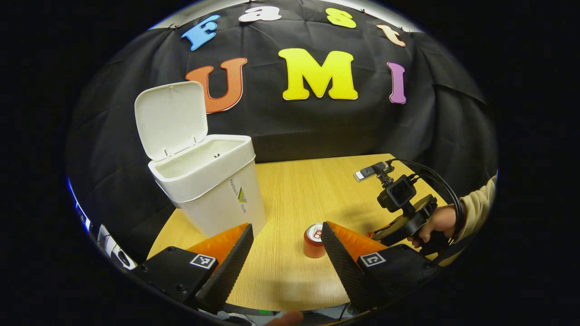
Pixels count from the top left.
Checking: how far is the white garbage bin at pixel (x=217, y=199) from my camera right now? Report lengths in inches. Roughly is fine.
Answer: Looks like 9 in.
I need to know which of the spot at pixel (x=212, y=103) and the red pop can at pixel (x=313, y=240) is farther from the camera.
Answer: The spot at pixel (x=212, y=103) is more distant.
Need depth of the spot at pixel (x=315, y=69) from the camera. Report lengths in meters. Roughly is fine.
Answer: Estimated at 0.47 m.
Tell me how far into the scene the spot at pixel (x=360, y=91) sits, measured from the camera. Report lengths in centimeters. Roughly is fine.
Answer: Somewhere near 51 cm.
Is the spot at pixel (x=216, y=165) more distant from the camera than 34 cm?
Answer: no
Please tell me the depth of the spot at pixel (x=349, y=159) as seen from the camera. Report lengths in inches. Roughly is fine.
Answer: Roughly 27 in from the viewpoint.
